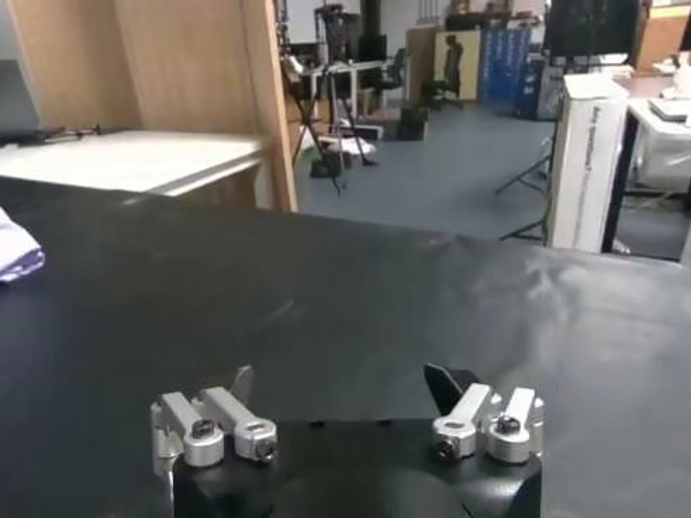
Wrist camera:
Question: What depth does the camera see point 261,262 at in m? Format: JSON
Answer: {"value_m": 0.559}

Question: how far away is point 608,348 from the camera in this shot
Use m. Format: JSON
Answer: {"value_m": 0.388}

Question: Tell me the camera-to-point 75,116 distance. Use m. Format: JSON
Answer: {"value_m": 1.983}

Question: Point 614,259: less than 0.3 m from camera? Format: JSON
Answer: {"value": false}

